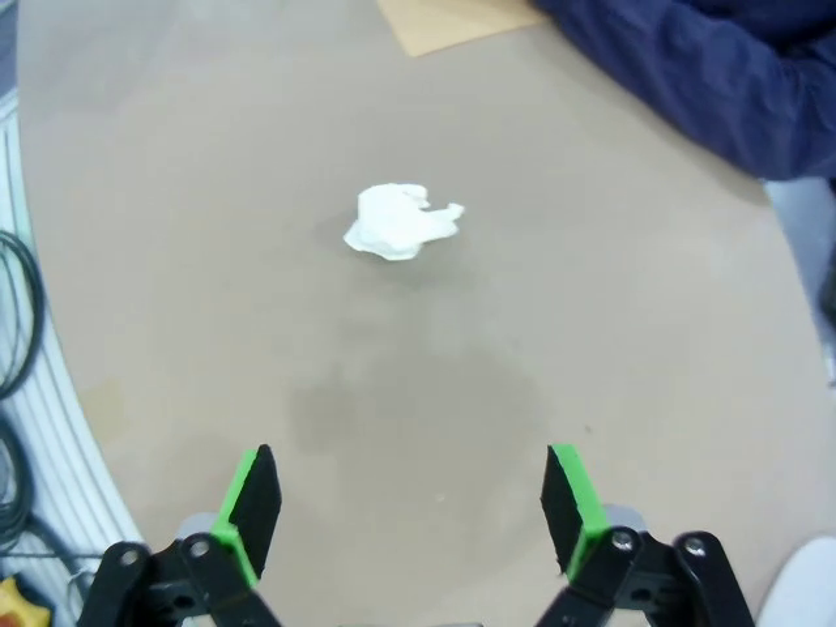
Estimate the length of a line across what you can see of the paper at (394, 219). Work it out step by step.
Actual size ≈ 6.2 cm
Edge pixels: (358, 208), (448, 236)
Apparent size = √((448 − 358)² + (236 − 208)²) = 94 px
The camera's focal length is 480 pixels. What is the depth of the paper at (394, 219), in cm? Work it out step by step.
Depth = focal length × actual size ÷ apparent size = 480 × 6.2 ÷ 94 = 31.7 cm
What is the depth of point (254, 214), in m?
0.310
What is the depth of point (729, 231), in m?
0.322
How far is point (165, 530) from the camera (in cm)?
30.2
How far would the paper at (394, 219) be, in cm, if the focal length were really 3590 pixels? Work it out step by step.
Depth = focal length × actual size ÷ apparent size = 3590 × 6.2 ÷ 94 = 236.8 cm
